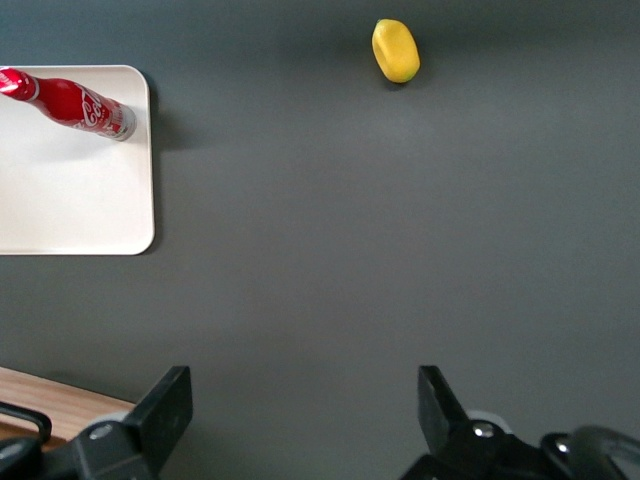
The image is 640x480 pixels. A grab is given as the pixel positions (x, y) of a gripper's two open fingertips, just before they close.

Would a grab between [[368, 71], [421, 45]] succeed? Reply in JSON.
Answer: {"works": true}

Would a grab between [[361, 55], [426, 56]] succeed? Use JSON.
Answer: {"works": true}

